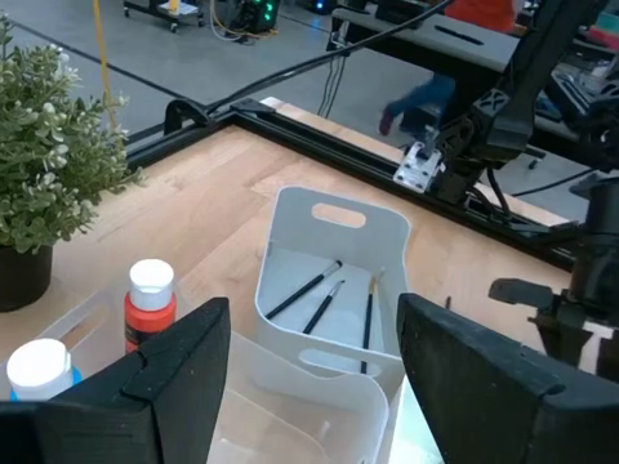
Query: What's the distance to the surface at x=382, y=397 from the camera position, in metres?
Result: Roughly 0.268 metres.
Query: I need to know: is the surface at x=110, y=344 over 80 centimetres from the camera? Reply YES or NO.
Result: NO.
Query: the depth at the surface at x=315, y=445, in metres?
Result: Roughly 0.306 metres.
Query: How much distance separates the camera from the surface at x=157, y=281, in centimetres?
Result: Roughly 25.7 centimetres.
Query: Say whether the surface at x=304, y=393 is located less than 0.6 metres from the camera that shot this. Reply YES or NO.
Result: YES.
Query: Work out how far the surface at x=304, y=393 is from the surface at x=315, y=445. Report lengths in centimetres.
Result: Roughly 3.8 centimetres.
